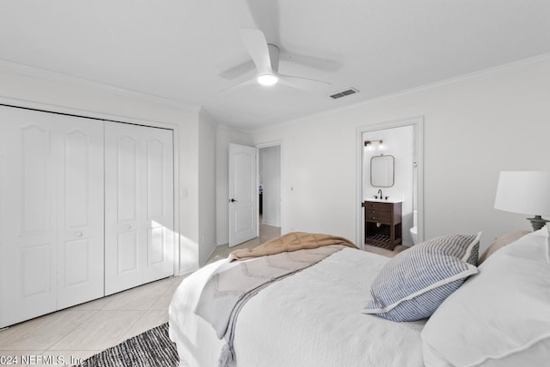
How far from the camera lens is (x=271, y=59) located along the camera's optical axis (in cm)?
184

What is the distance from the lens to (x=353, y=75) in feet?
7.97

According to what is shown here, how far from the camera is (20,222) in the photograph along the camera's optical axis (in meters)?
2.18

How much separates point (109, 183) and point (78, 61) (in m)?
1.24

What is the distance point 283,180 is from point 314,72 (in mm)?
2240

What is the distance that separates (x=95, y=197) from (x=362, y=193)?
3.29 meters

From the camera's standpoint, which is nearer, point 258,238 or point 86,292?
point 86,292

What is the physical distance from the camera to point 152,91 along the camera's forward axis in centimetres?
282

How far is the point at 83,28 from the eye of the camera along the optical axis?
166cm

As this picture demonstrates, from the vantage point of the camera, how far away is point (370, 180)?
5102 millimetres

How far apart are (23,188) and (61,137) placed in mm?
584

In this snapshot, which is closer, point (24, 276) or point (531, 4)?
point (531, 4)

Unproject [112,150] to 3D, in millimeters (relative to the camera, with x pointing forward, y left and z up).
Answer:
(2682, 1858, 372)

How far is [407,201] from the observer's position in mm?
4606

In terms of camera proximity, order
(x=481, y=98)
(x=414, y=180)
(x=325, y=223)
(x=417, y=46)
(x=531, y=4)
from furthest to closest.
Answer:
(x=414, y=180) → (x=325, y=223) → (x=481, y=98) → (x=417, y=46) → (x=531, y=4)

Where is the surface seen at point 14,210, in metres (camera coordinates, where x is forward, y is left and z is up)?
(2.16, 2.39, -0.25)

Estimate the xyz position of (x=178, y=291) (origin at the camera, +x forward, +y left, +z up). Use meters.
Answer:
(1.66, 0.68, -0.76)

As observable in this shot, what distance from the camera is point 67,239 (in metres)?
2.43

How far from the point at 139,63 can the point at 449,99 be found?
10.4 ft

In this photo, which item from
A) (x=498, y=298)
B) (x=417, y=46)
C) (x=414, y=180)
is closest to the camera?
(x=498, y=298)

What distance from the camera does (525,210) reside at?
1.54 meters

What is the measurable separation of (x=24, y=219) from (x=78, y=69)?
1509 mm

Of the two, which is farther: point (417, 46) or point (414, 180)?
point (414, 180)
